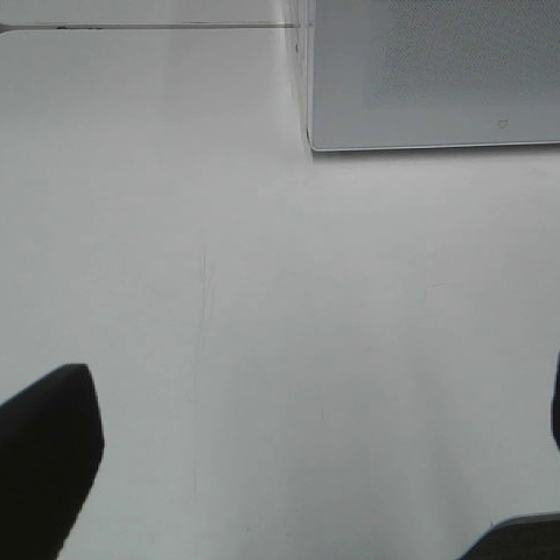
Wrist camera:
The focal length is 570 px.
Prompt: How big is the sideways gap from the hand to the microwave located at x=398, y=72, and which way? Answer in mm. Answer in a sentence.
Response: With respect to the gripper tips, the lateral displacement of the microwave located at x=398, y=72 is 61 millimetres to the right.

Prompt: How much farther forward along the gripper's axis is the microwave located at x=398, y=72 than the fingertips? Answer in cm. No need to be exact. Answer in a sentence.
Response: The axial distance from the jaws to the microwave located at x=398, y=72 is 39 centimetres.

